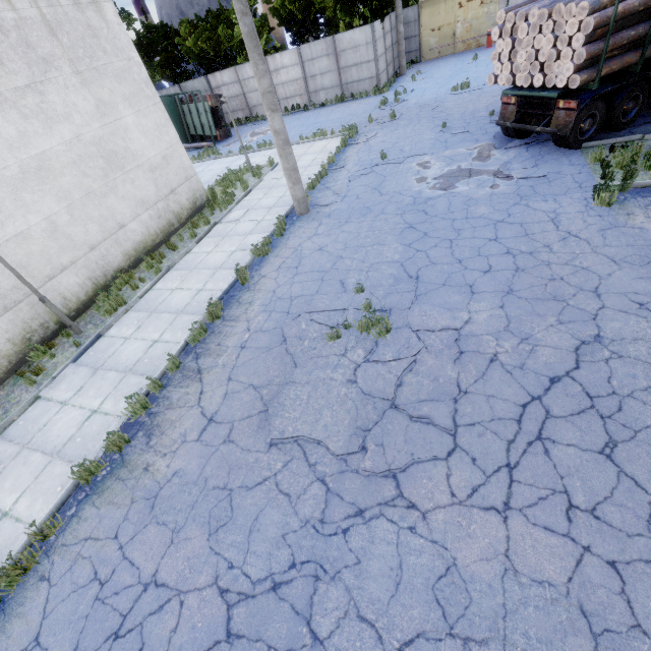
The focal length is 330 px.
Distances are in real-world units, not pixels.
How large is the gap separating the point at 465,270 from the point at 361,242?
3.03 m

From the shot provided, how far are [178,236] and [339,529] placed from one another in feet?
39.8

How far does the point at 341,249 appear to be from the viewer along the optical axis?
9.09 m

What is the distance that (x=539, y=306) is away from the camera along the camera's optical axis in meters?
5.96

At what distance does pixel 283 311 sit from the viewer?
7.70m

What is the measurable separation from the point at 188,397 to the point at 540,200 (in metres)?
9.70

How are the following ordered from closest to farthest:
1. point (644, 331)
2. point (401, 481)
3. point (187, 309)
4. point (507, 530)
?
1. point (507, 530)
2. point (401, 481)
3. point (644, 331)
4. point (187, 309)

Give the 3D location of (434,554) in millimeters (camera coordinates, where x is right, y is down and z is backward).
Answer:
(1257, 2637, -3742)

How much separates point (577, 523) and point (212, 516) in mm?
4591

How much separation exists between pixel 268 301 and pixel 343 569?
577cm

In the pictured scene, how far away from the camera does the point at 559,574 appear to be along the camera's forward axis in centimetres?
338

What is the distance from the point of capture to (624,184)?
7.70 metres

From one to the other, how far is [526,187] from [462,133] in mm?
5867

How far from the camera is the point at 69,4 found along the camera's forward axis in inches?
366

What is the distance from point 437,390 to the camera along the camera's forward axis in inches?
206

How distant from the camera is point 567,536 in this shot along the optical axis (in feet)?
11.7

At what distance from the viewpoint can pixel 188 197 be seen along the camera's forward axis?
44.7 ft

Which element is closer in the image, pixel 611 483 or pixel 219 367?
pixel 611 483

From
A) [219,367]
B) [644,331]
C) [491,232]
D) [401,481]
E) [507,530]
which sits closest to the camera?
[507,530]

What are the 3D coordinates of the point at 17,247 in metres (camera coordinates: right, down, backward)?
(-8.05, -2.04, -8.52)

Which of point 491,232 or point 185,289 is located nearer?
point 491,232

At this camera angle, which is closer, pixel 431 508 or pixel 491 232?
pixel 431 508

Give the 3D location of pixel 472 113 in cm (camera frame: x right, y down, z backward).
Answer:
(673, -972, -1491)
